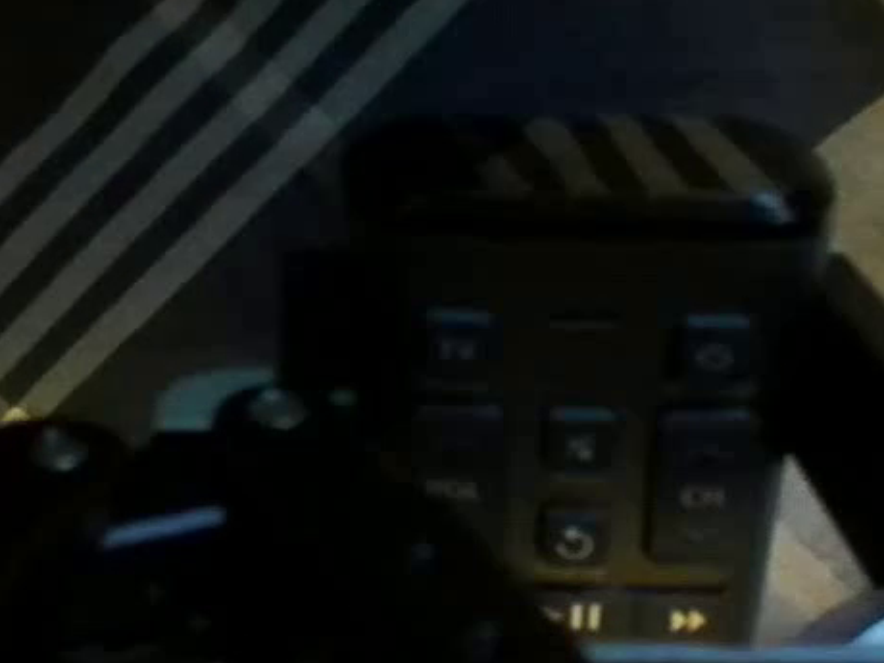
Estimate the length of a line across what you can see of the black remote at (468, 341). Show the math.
Actual size ≈ 5.0 cm
Endpoints: (290, 306), (763, 399)
Apparent size = √((763 − 290)² + (399 − 306)²) = 482 px
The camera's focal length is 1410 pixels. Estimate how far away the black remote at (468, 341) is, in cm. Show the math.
Distance = focal length × actual size ÷ apparent size = 1410 × 5.0 ÷ 482 = 14.6 cm
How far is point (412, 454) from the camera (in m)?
0.149
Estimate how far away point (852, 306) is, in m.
0.148
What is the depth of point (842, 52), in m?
0.226
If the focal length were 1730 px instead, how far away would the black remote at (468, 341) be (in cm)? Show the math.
Distance = focal length × actual size ÷ apparent size = 1730 × 5.0 ÷ 482 = 17.9 cm
